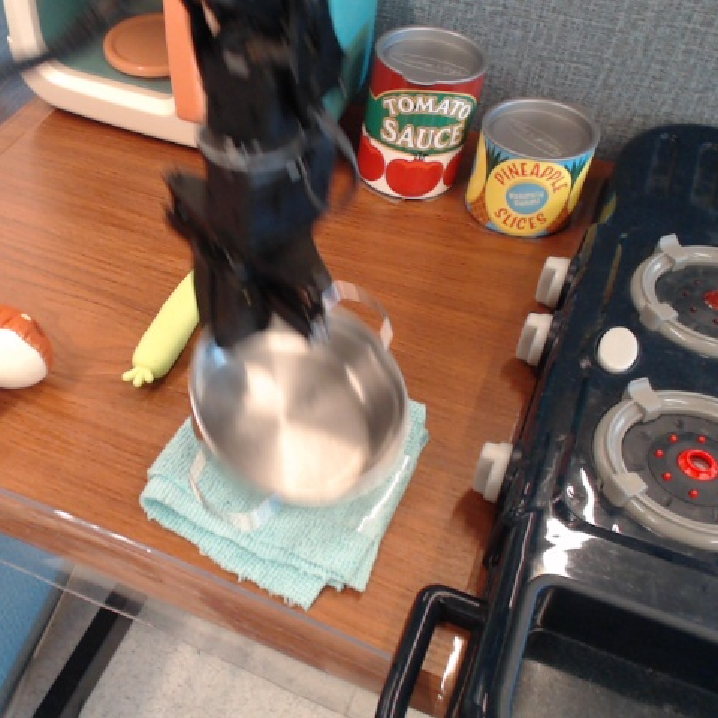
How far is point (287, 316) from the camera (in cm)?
37.3
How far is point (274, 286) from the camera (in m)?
0.378
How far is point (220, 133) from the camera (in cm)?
33.8
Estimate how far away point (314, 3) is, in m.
0.296
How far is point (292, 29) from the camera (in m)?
0.295
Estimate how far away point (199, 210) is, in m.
0.382
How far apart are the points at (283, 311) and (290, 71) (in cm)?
9.8
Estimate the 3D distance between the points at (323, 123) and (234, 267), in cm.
7.3
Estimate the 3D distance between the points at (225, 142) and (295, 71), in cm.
4.2
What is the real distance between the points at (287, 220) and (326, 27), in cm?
8.2
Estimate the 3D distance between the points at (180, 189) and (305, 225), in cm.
5.8
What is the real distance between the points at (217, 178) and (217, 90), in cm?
4.0
